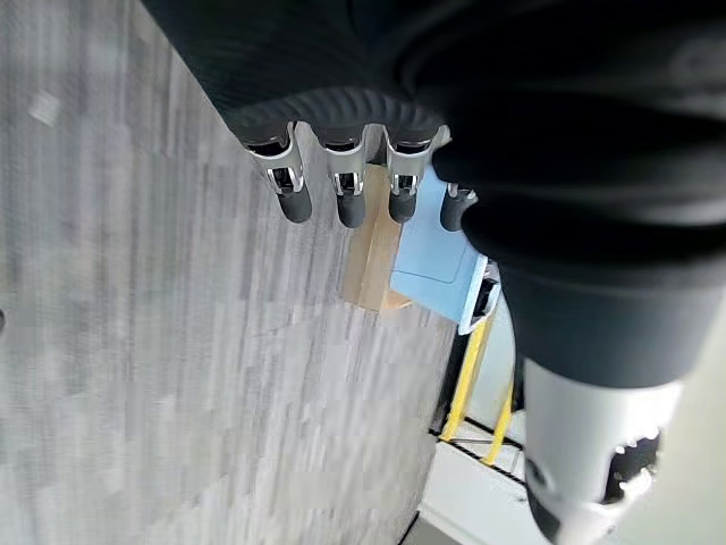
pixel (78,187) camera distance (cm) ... 45.8
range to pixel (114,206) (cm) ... 49.9
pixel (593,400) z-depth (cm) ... 6.3
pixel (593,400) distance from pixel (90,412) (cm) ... 71.4
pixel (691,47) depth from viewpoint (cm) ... 4.0
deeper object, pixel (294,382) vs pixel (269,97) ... pixel (294,382)
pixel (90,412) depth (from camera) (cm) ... 56.1
